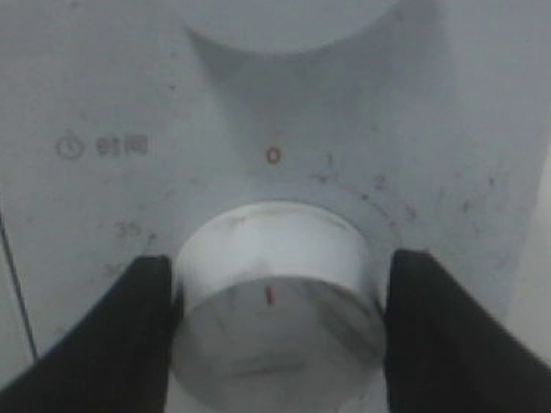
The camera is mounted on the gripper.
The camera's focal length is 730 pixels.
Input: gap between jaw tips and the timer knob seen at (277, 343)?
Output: 6 mm
